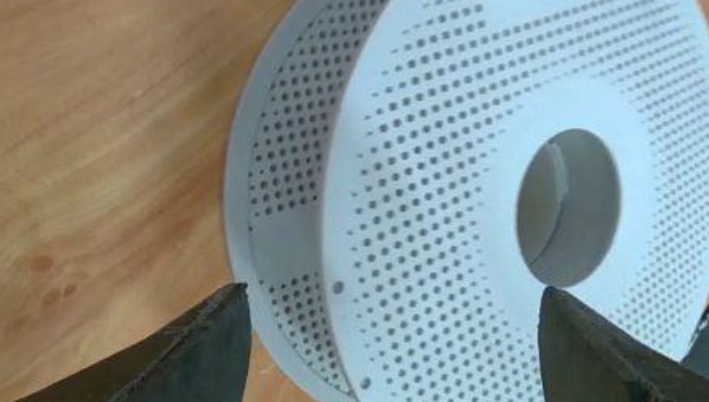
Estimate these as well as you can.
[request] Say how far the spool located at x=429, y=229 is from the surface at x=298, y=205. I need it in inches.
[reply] 2.5
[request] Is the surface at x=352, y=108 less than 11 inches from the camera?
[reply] yes
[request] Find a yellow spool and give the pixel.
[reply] not in frame
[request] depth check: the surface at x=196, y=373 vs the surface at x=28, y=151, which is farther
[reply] surface at x=28, y=151
